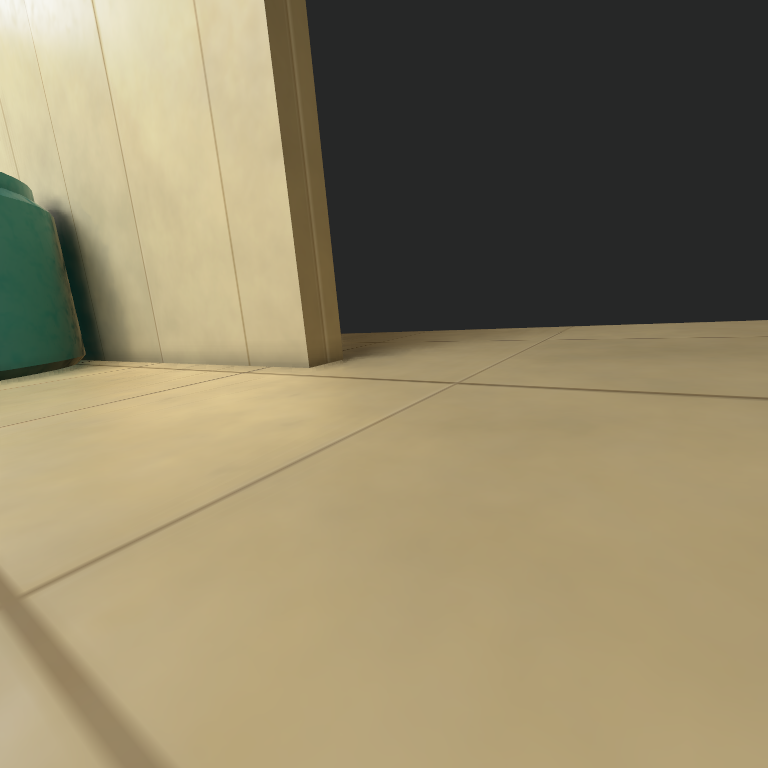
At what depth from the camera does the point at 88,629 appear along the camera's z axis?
12.4 centimetres

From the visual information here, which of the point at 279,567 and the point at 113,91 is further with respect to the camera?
the point at 113,91

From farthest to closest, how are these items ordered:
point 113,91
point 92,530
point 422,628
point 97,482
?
point 113,91 → point 97,482 → point 92,530 → point 422,628

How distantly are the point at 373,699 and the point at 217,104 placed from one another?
2.493 ft

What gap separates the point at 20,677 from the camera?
0.357 feet

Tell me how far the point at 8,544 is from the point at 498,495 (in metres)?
0.218

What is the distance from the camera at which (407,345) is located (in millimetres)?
808

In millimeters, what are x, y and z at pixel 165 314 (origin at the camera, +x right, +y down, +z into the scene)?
(-447, -142, 829)

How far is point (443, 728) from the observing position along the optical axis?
8.7 cm

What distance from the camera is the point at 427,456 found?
23.6 centimetres

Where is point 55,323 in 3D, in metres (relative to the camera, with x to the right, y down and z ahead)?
(-0.740, -0.136, 0.914)

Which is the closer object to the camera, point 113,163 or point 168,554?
point 168,554

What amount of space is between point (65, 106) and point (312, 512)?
3.840 feet

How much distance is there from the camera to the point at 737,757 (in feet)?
0.253

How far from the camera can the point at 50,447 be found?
31.9 cm

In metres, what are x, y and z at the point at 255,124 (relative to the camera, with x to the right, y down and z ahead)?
(-0.183, -0.370, 0.577)

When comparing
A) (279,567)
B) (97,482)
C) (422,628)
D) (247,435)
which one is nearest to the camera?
(422,628)

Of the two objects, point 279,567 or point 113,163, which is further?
point 113,163

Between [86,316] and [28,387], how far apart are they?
0.462 metres

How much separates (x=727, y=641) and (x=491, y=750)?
0.223ft

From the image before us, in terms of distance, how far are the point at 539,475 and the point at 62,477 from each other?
282mm

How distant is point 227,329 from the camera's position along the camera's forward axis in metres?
0.719

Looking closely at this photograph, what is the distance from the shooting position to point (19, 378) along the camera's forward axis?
81.9 centimetres
